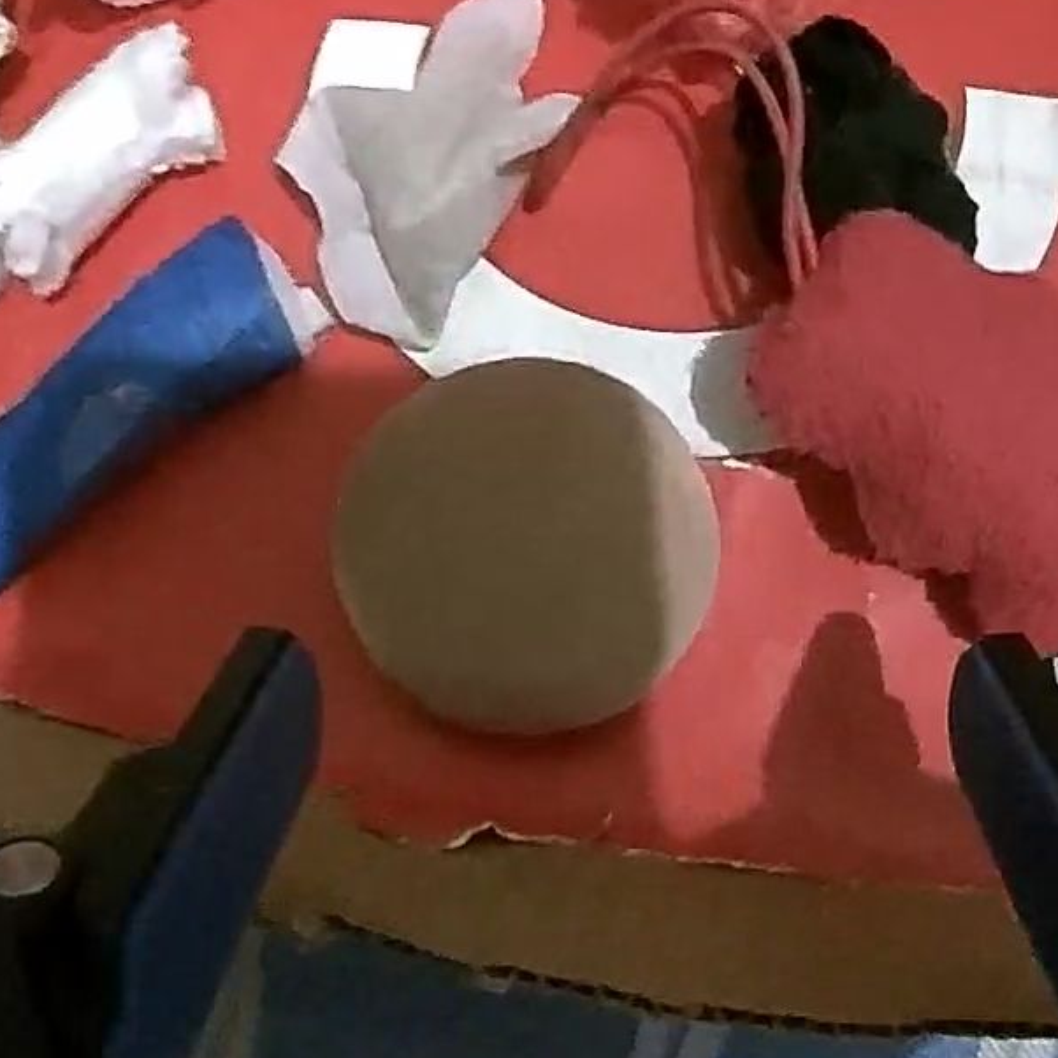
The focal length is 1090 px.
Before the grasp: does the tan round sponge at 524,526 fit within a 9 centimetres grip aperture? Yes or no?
Yes

